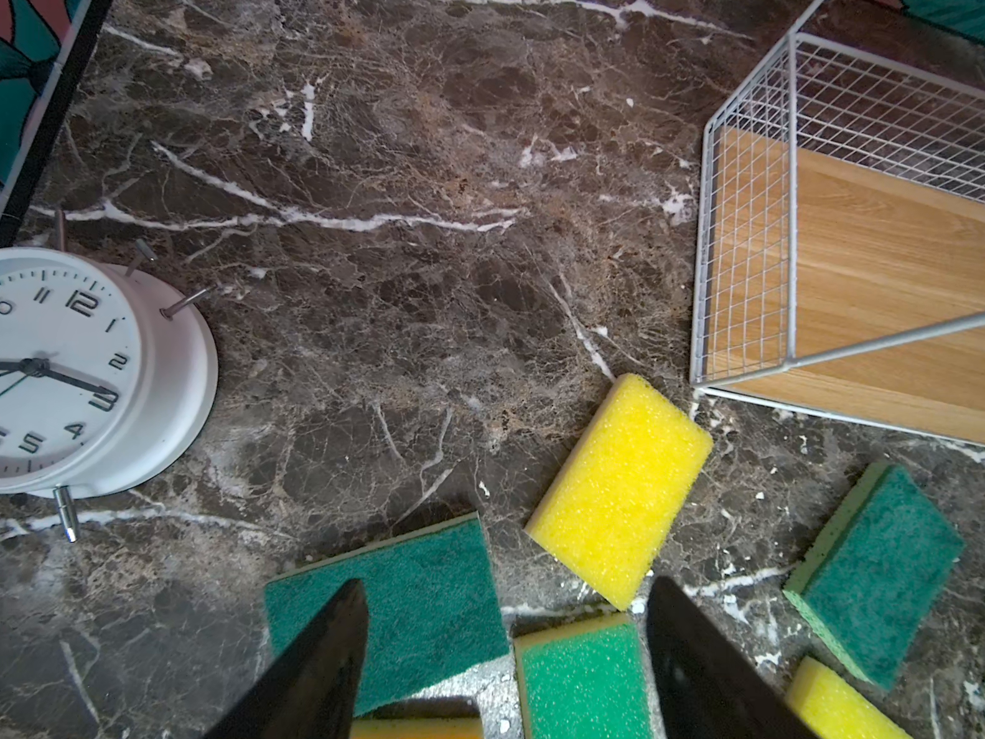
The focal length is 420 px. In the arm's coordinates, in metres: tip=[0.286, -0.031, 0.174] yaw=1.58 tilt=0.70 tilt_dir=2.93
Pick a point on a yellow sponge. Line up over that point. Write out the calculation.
Yellow sponge: pixel (605, 515)
Where the gripper would land: (452, 514)
Gap right in the picture ≈ 0.089 m
Gap up in the picture ≈ -0.002 m
Picture right, in the arm's axes = (cos(yaw), sin(yaw)) = (cos(1.58), sin(1.58)) = (-0.009, 1.000)
Picture up, in the arm's axes = (-sin(yaw), cos(yaw)) = (-1.000, -0.009)
Move = gap right · picture right + gap up · picture up = 0.089 · (-0.009, 1.000) + (-0.002) · (-1.000, -0.009) = (0.001, 0.089) m
Goal = tip + move = (0.286, -0.031) + (0.001, 0.089) = (0.287, 0.058) m
Length of the move = √(0.001² + 0.089²) = 0.089 m
Lined up to begin with (within 0.02 m)? 0.089 ≥ 0.02, so no
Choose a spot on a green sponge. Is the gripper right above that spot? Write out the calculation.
Green sponge: pixel (435, 631)
Where the gripper would land: (452, 514)
Gap right in the picture ≈ -0.009 m
Gap up in the picture ≈ -0.055 m
Picture right, in the arm's axes = (cos(yaw), sin(yaw)) = (cos(1.58), sin(1.58)) = (-0.009, 1.000)
Picture up, in the arm's axes = (-sin(yaw), cos(yaw)) = (-1.000, -0.009)
Move = gap right · picture right + gap up · picture up = -0.009 · (-0.009, 1.000) + (-0.055) · (-1.000, -0.009) = (0.055, -0.009) m
Goal = tip + move = (0.286, -0.031) + (0.055, -0.009) = (0.341, -0.040) m
Length of the move = √(0.055² + (-0.009)²) = 0.056 m
Lined up (within 0.02 m)? 0.056 ≥ 0.02, so no
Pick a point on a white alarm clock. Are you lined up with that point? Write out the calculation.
White alarm clock: pixel (65, 382)
Where the gripper would land: (452, 514)
Gap right in the picture ≈ -0.178 m
Gap up in the picture ≈ 0.063 m
Picture right, in the arm's axes = (cos(yaw), sin(yaw)) = (cos(1.58), sin(1.58)) = (-0.009, 1.000)
Picture up, in the arm's axes = (-sin(yaw), cos(yaw)) = (-1.000, -0.009)
Move = gap right · picture right + gap up · picture up = -0.178 · (-0.009, 1.000) + 0.063 · (-1.000, -0.009) = (-0.061, -0.179) m
Goal = tip + move = (0.286, -0.031) + (-0.061, -0.179) = (0.225, -0.210) m
Length of the move = √((-0.061)² + (-0.179)²) = 0.189 m
Lined up (within 0.02 m)? 0.189 ≥ 0.02, so no
